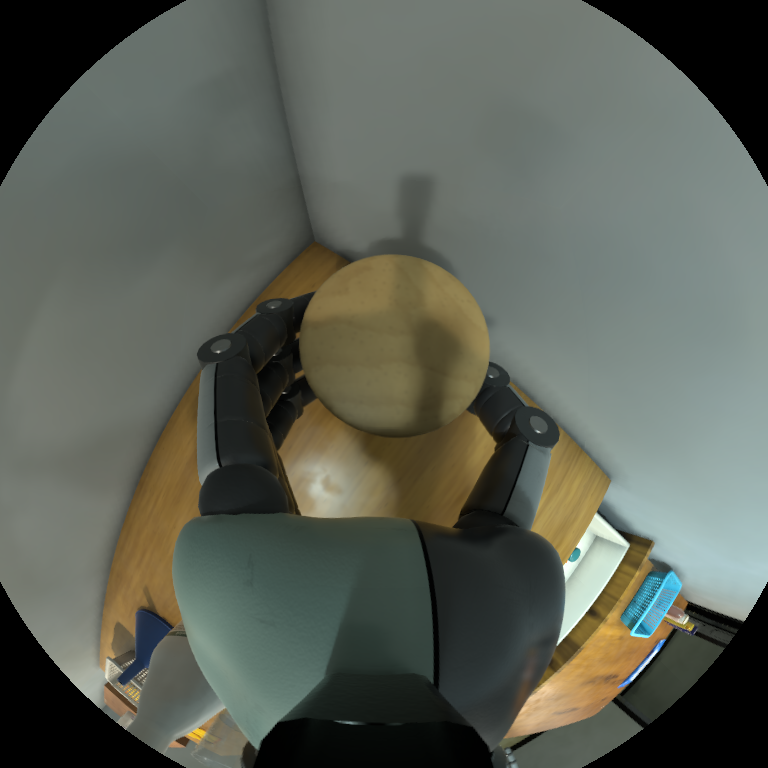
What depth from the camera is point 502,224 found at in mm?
104

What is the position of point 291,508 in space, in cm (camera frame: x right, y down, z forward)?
(-2.6, 3.5, 6.5)

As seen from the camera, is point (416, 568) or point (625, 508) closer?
point (416, 568)

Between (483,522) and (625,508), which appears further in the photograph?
(625,508)

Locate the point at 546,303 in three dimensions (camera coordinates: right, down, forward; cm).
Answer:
(9.5, -4.7, 12.7)

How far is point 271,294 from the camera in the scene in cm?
22.8

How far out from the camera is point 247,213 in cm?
14.6

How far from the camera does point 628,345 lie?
0.323 ft

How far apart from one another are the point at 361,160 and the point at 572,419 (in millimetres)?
270

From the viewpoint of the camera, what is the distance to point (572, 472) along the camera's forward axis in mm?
219

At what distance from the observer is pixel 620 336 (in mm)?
100

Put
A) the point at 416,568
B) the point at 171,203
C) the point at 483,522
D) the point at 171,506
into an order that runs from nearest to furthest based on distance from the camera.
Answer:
1. the point at 416,568
2. the point at 483,522
3. the point at 171,203
4. the point at 171,506

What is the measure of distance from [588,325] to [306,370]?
14.9 cm

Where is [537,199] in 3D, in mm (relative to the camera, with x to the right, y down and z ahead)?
(66, -80, 79)

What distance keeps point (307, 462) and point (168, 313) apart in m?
0.17

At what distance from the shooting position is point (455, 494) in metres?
0.21

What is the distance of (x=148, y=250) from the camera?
9.5 cm

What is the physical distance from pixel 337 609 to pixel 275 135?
0.22m

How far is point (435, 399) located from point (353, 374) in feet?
0.10

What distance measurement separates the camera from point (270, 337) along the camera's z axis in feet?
0.28

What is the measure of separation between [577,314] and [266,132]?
0.733 feet

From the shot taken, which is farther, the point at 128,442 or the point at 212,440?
the point at 128,442

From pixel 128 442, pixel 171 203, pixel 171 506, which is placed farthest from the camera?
pixel 171 506
